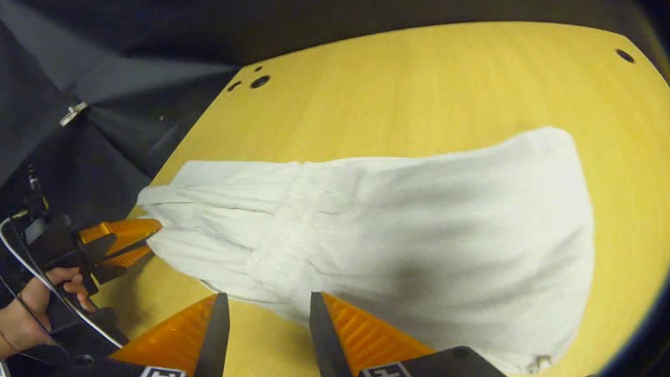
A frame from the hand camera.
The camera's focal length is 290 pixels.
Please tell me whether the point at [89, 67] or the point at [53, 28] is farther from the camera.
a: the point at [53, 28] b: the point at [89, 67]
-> b
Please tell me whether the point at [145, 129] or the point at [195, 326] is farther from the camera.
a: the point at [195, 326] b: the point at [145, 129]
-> b
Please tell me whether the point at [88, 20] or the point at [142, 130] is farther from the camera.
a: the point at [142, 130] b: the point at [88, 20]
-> a
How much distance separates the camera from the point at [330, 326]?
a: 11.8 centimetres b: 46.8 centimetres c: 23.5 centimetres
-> a
